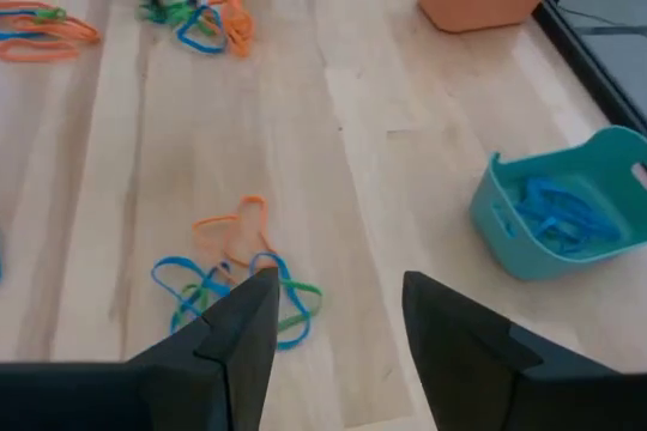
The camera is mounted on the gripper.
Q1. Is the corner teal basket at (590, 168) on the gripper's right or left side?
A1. right

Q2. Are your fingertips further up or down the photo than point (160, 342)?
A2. up

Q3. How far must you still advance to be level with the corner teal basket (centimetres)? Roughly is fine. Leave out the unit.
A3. 26

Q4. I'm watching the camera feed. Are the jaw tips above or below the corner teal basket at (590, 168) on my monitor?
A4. below

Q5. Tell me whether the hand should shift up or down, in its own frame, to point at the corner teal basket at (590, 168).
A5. down

